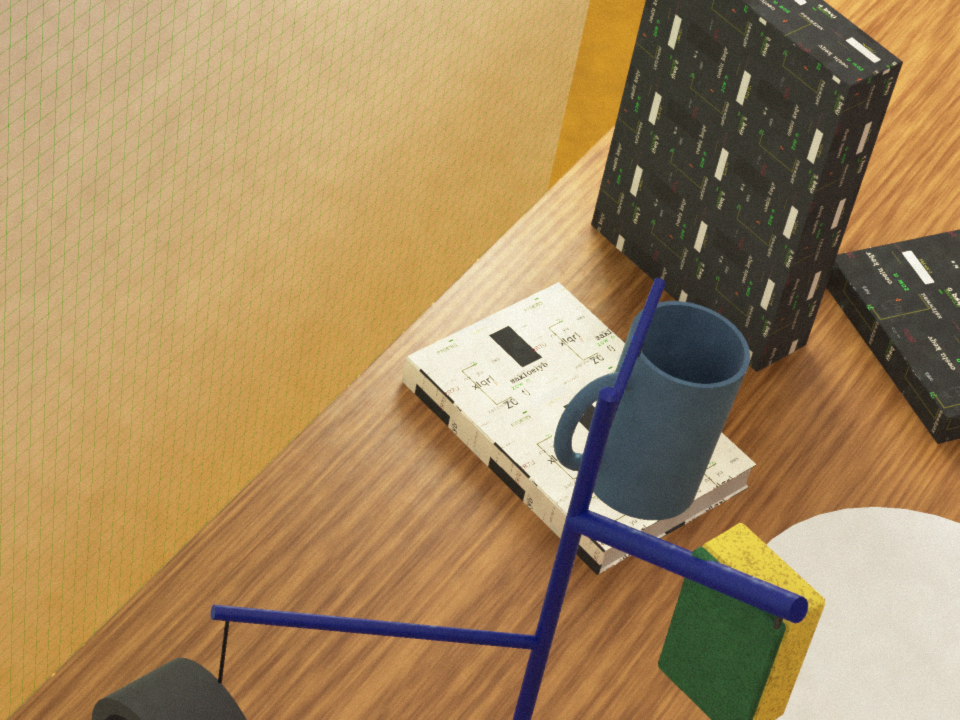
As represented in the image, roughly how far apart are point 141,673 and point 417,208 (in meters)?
0.899

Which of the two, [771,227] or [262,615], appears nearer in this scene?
[262,615]

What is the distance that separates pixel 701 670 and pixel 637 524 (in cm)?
44.3

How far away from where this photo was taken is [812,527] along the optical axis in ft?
5.651

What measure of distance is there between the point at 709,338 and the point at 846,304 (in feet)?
1.833

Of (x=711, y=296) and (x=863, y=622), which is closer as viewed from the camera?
(x=863, y=622)

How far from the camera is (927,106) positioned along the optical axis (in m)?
2.102

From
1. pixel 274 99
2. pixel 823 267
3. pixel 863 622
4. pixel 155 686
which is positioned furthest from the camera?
pixel 274 99

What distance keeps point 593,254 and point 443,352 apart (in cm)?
19.0

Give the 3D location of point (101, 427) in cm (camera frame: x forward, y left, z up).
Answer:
(200.8, 30.4, -5.4)

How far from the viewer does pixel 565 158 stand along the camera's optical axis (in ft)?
10.812

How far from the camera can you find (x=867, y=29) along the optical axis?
2165 millimetres

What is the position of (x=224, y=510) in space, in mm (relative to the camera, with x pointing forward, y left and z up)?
(1678, 172, -101)

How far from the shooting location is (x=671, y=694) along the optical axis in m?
1.625

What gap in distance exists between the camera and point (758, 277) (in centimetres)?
180.2

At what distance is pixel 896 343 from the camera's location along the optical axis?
6.067 feet

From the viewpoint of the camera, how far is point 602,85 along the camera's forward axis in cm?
341.5

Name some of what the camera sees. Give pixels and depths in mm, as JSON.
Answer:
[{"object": "sponge", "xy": [738, 636], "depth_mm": 1214}, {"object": "box", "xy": [744, 156], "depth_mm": 1762}]
